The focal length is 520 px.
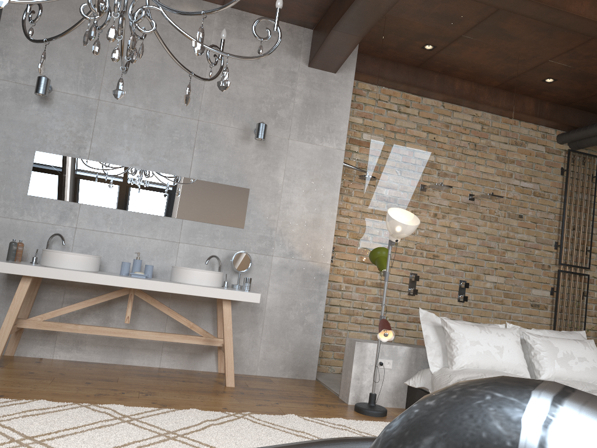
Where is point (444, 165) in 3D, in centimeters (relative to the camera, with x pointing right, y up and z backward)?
(132, 53, -468)

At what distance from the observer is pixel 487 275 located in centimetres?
474

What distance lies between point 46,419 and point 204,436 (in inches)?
33.3

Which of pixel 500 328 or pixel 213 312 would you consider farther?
pixel 213 312

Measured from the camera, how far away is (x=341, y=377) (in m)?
4.29

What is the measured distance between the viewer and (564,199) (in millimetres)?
5023

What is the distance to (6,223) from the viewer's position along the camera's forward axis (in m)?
4.25

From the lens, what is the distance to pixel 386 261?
4.19 meters

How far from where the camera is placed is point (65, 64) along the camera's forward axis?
445 centimetres

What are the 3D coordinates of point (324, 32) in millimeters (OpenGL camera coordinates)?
(234, 1720, -4656)

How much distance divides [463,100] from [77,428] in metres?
4.04

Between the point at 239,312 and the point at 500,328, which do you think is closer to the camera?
the point at 500,328

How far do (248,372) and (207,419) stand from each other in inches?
62.9

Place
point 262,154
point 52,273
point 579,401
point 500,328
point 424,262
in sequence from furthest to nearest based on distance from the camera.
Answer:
point 262,154 > point 424,262 > point 500,328 > point 52,273 > point 579,401

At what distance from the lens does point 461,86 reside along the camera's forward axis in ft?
15.7

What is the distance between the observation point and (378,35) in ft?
16.5

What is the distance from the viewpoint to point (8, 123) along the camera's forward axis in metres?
4.30

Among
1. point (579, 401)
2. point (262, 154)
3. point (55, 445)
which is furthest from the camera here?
point (262, 154)

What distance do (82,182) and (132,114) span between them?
736 millimetres

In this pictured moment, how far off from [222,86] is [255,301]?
2155 mm

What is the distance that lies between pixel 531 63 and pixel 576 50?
389 millimetres

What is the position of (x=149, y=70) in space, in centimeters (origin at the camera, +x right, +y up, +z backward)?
(-134, 138, -464)

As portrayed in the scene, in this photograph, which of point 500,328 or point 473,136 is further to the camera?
point 473,136
